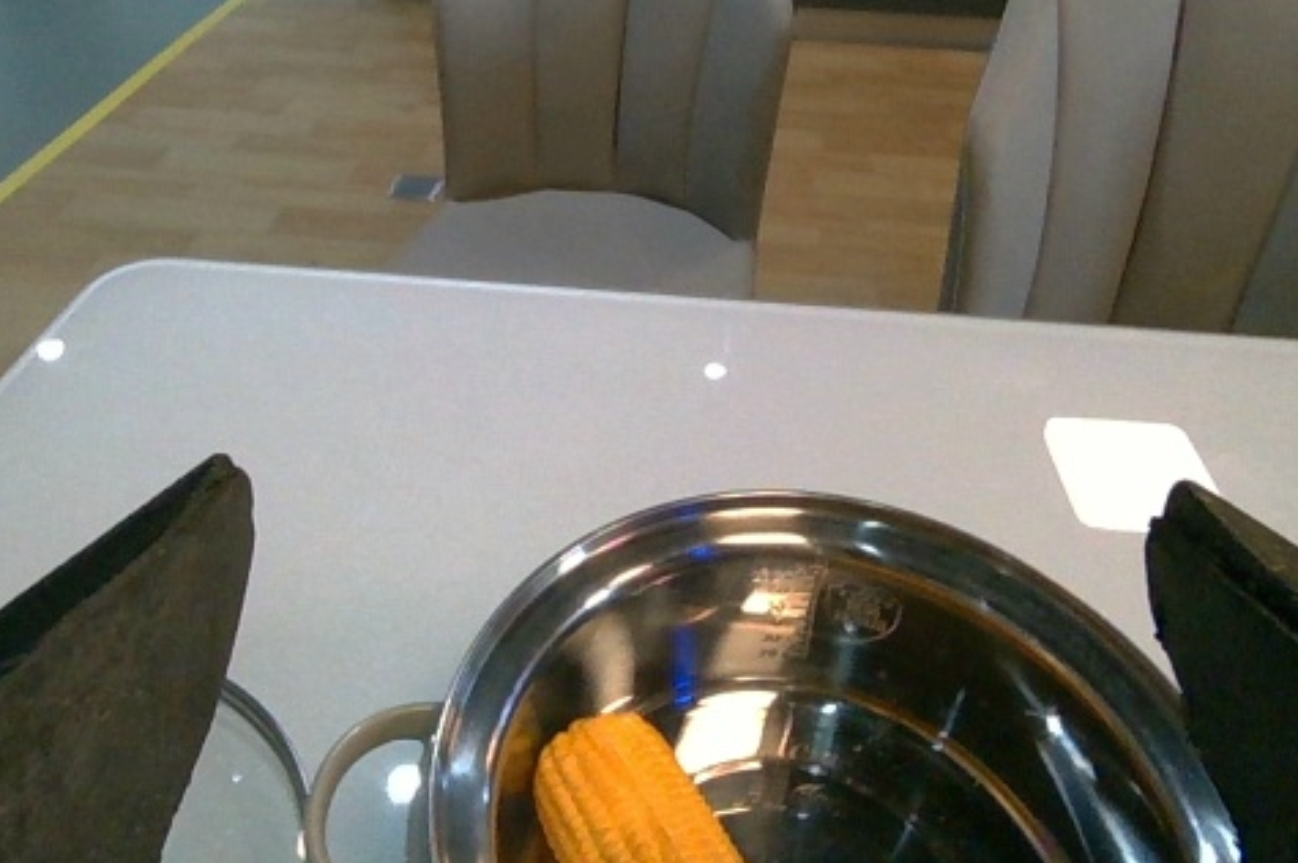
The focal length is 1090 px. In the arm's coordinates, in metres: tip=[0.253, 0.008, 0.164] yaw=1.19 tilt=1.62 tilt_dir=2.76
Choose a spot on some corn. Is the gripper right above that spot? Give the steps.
Corn: at (638, 839)
Where the gripper would land: below the picture
Offset right in the picture ≈ 0.012 m
Offset up in the picture ≈ 0.142 m
Picture right, in the arm's axes = (cos(yaw), sin(yaw)) = (cos(1.19), sin(1.19)) = (0.372, 0.928)
Picture up, in the arm's axes = (-sin(yaw), cos(yaw)) = (-0.928, 0.372)
Move = offset right × picture right + offset up × picture up = 0.012 × (0.372, 0.928) + 0.142 × (-0.928, 0.372) = (-0.127, 0.064) m
Target = tip + move = (0.253, 0.008) + (-0.127, 0.064) = (0.126, 0.072) m
Length of the move = √((-0.127)² + 0.064²) = 0.142 m
Lined up (within 0.02 m)? 0.142 ≥ 0.02, so no
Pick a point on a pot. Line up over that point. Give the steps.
Pot: at (916, 730)
Where the gripper would land: below the picture
Offset right in the picture ≈ 0.122 m
Offset up in the picture ≈ 0.208 m
Picture right, in the arm's axes = (cos(yaw), sin(yaw)) = (cos(1.19), sin(1.19)) = (0.372, 0.928)
Picture up, in the arm's axes = (-sin(yaw), cos(yaw)) = (-0.928, 0.372)
Move = offset right × picture right + offset up × picture up = 0.122 × (0.372, 0.928) + 0.208 × (-0.928, 0.372) = (-0.148, 0.191) m
Target = tip + move = (0.253, 0.008) + (-0.148, 0.191) = (0.105, 0.199) m
Length of the move = √((-0.148)² + 0.191²) = 0.242 m
Lined up before the move (within 0.02 m)? 0.242 ≥ 0.02, so no
